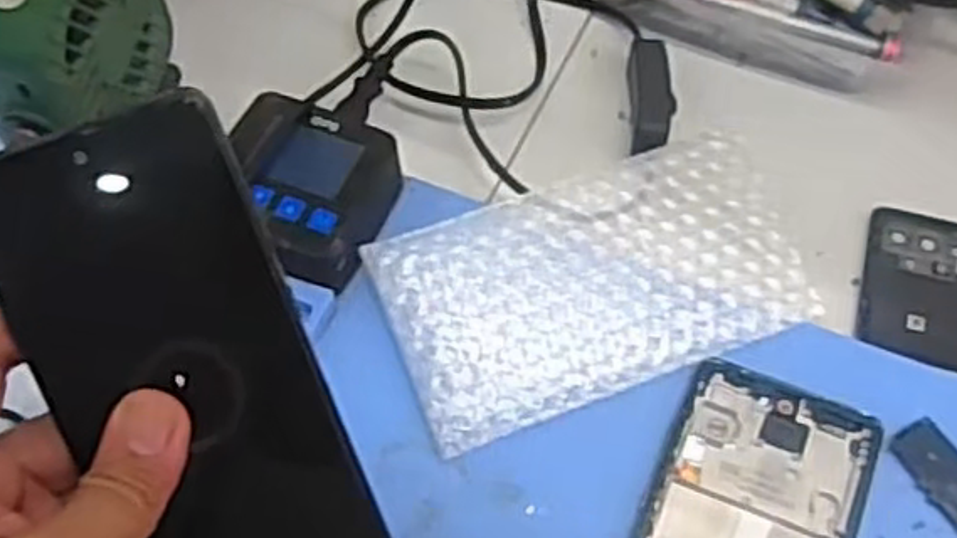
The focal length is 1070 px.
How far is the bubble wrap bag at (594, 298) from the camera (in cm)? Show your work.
Edges: (399, 354), (771, 211)
Actual size ≈ 16.4 cm
Size in pixels = √((771 − 399)² + (354 − 211)²) = 399 px
Distance = focal length × actual size ÷ size in pixels = 1070 × 16.4 ÷ 399 = 44.0 cm
